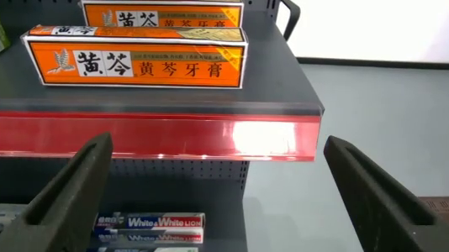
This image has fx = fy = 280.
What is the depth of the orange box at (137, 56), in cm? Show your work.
True size ≈ 19.1 cm
Opposite edges: (30, 55), (245, 58)
Size in pixels = √((245 - 30)² + (58 - 55)²) = 215 px
Depth = focal length × true size / size in pixels = 280 × 19.1 / 215 = 24.9 cm
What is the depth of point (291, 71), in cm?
28.4
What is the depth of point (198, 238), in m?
0.55
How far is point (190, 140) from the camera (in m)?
0.25
